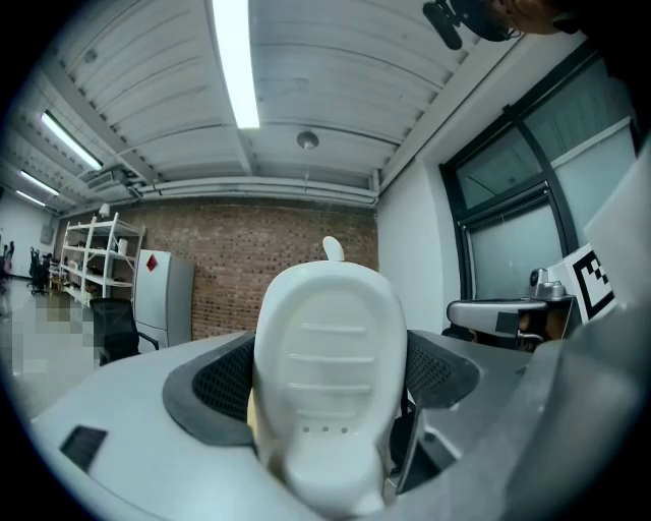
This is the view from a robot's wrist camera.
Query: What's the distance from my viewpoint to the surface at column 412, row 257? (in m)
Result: 1.5 meters.
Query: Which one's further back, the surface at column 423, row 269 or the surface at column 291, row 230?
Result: The surface at column 291, row 230.
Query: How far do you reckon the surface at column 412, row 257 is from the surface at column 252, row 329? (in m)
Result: 2.1 meters.
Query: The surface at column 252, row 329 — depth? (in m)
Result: 1.7 meters.
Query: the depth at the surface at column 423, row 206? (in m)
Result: 1.3 meters.
